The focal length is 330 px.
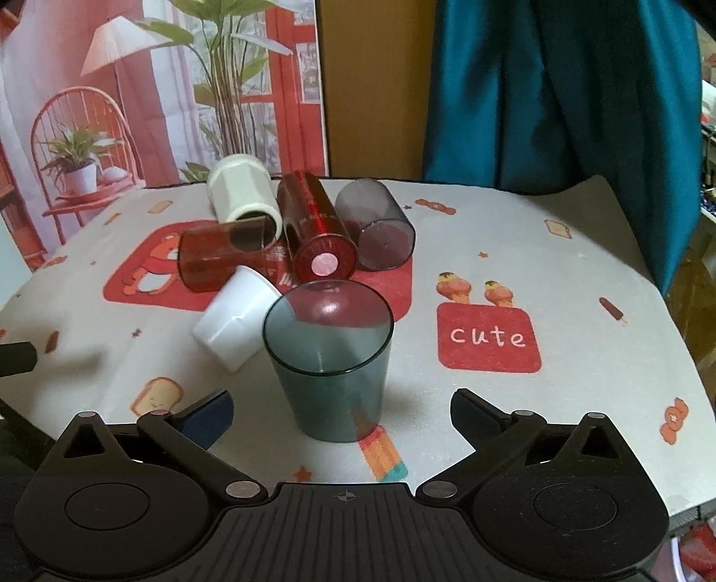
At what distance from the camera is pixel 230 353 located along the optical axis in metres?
0.233

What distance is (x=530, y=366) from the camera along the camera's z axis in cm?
24.8

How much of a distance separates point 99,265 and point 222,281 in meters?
0.256

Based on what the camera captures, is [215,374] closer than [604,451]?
No

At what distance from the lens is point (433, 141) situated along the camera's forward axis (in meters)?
0.469

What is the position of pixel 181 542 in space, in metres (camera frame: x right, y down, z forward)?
(-0.026, 0.036, 0.039)

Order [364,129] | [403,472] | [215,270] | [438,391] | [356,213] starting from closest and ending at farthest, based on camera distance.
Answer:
[403,472] < [438,391] < [215,270] < [356,213] < [364,129]

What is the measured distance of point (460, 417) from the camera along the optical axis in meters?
0.119

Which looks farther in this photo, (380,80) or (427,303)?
(380,80)

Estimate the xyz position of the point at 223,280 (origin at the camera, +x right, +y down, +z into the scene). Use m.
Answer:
(-0.120, -0.031, 0.309)

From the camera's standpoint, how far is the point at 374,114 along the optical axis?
545 mm

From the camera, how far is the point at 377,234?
31.0 cm

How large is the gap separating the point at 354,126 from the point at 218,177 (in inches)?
13.86

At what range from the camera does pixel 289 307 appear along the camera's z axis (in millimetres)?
188

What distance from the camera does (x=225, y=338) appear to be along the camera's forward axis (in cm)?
23.0

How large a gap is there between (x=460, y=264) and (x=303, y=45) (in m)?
0.578

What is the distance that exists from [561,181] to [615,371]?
36.2 cm

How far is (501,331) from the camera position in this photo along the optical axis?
0.907 ft

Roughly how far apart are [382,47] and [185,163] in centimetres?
54.5

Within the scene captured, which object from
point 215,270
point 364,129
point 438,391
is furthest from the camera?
point 364,129

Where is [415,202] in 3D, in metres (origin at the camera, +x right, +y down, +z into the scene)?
(0.098, -0.157, 0.455)

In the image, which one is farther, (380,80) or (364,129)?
(364,129)

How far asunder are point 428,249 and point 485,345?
14.5 centimetres
